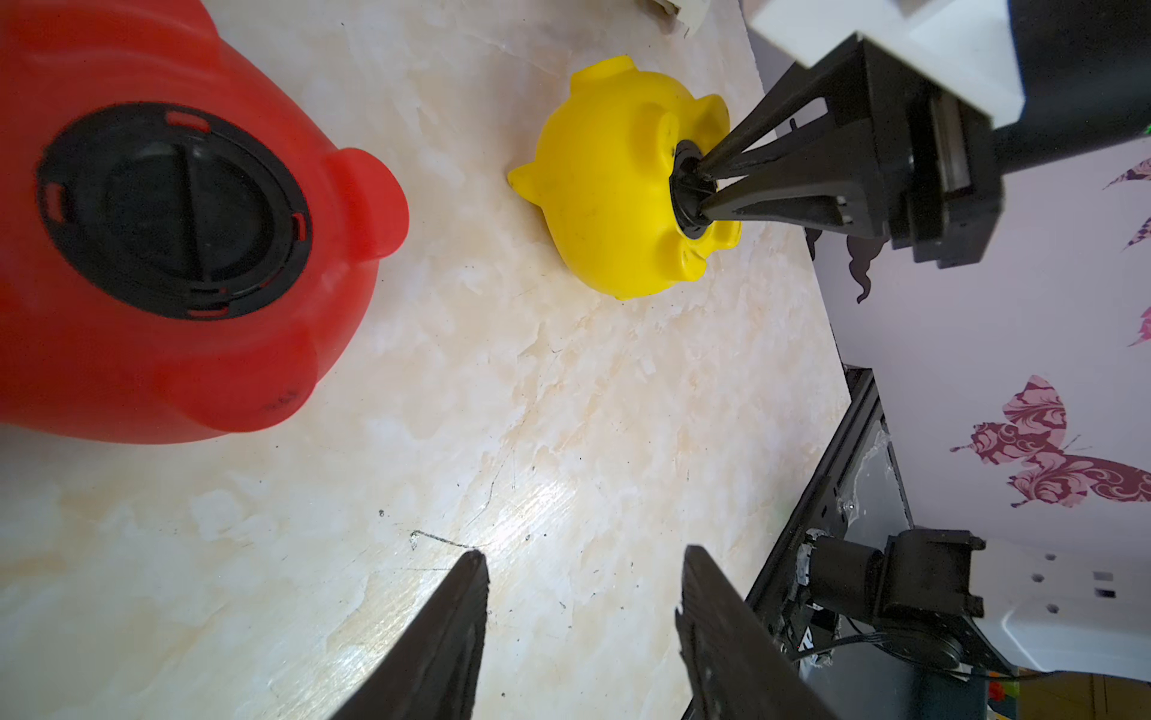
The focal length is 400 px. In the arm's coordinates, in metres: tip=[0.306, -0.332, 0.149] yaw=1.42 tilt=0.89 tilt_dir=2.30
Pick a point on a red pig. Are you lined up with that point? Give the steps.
Red pig: pixel (154, 373)
Spot straight below the gripper: (415, 493)
Offset right in the picture ≈ -0.082 m
Offset up in the picture ≈ 0.042 m
Picture right, in the arm's axes = (cos(yaw), sin(yaw)) = (cos(1.42), sin(1.42)) = (0.150, 0.989)
Picture up, in the arm's axes = (-sin(yaw), cos(yaw)) = (-0.989, 0.150)
Move = offset right · picture right + offset up · picture up = -0.082 · (0.150, 0.989) + 0.042 · (-0.989, 0.150) = (-0.054, -0.075) m
New position = tip + move = (0.306, -0.332) + (-0.054, -0.075) = (0.252, -0.407) m
Distance to move = √((-0.054)² + (-0.075)²) = 0.092 m
Lined up (within 0.02 m)? 0.092 ≥ 0.02, so no
